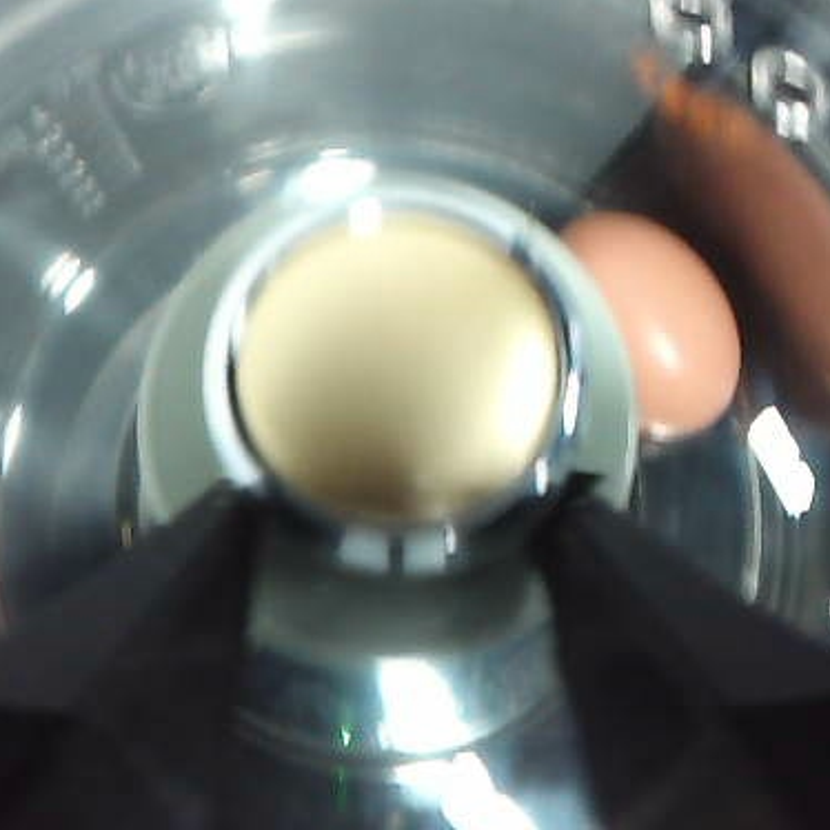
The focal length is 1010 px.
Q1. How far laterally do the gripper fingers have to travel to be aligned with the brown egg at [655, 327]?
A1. 5.7 cm right

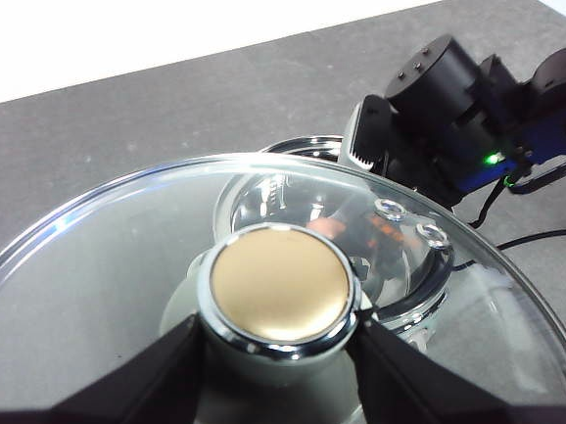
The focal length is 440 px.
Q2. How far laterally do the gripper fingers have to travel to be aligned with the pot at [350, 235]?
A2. 3.5 cm right

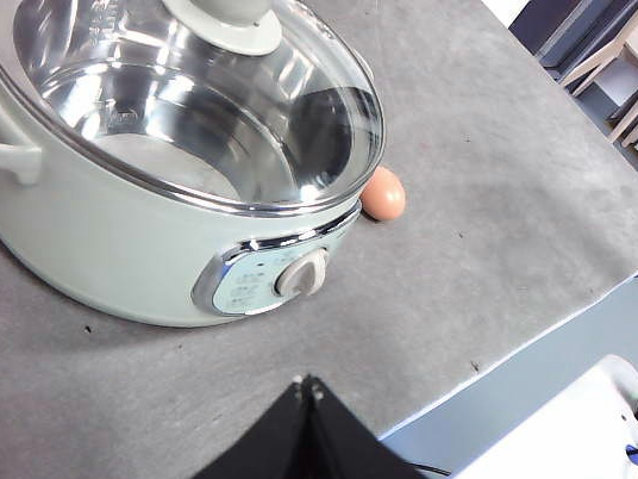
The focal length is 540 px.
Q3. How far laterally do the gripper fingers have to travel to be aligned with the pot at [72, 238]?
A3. 12.5 cm left

